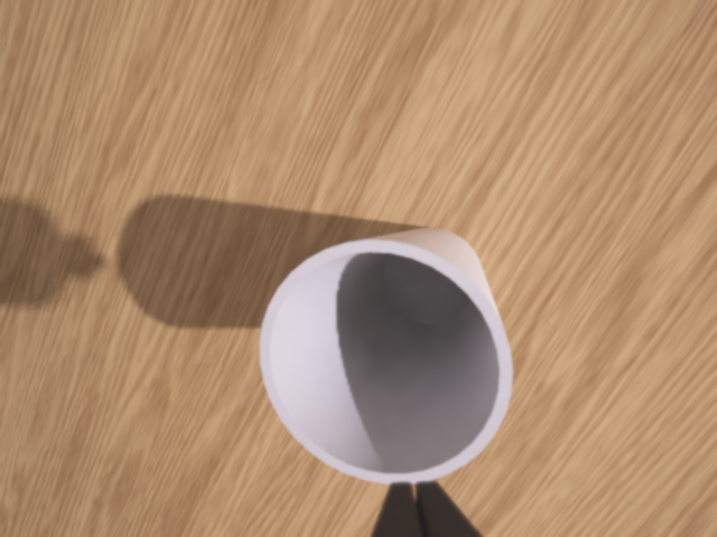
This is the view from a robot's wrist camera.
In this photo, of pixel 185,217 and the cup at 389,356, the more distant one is pixel 185,217.
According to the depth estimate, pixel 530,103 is 203 millimeters from the camera.
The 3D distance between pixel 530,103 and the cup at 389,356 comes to 115 millimeters.
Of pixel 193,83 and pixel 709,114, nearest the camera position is pixel 709,114.
